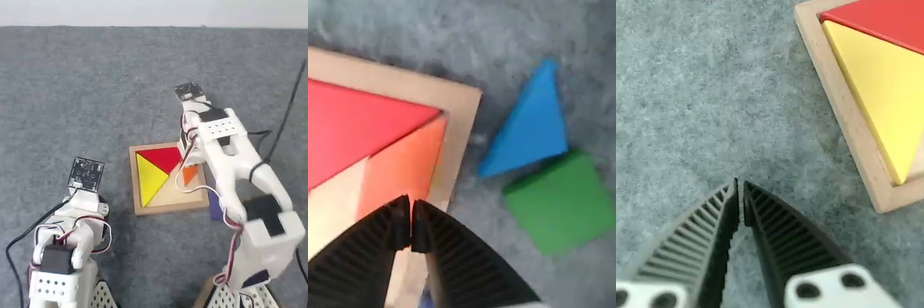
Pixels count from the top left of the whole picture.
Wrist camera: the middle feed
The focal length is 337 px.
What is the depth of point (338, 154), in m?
0.125
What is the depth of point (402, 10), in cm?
11.6
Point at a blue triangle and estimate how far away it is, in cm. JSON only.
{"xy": [531, 128], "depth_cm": 12.1}
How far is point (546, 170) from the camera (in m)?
0.133
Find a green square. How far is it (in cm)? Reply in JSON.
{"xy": [562, 201], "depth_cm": 13.4}
